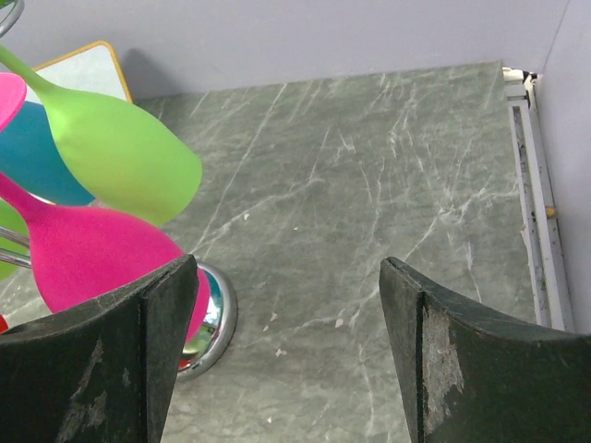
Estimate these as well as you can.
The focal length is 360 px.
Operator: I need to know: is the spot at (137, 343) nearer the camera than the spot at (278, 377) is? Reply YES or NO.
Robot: YES
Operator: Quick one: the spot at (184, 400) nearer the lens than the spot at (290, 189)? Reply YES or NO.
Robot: YES
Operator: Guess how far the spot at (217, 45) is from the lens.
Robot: 56.5 centimetres from the camera.
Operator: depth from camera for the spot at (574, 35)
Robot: Its depth is about 39.6 centimetres.
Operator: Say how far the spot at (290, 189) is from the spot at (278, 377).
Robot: Around 24.1 centimetres, point to point.
